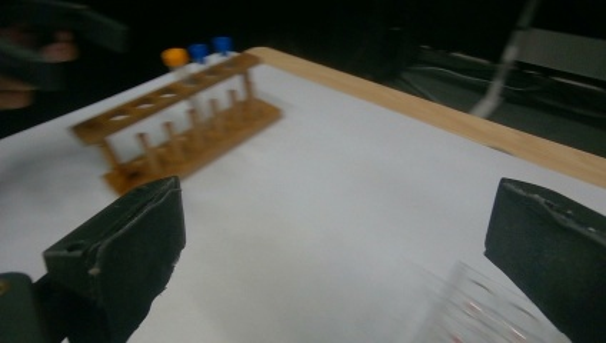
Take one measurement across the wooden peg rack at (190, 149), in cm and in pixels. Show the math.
Physical span ~ 19.8 cm
Edge pixels: (107, 160), (255, 96)
Span in pixels = sqrt((255 - 107)**2 + (160 - 96)**2) = 161 px
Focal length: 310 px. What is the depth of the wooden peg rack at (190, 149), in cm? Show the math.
Distance from the camera = focal length * physical span / span in pixels = 310 * 19.8 / 161 = 38.1 cm
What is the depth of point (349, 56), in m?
1.575
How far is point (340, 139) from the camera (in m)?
0.426
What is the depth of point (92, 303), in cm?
5.6
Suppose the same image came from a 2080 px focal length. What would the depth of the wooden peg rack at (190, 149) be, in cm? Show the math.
Distance from the camera = focal length * physical span / span in pixels = 2080 * 19.8 / 161 = 255.8 cm
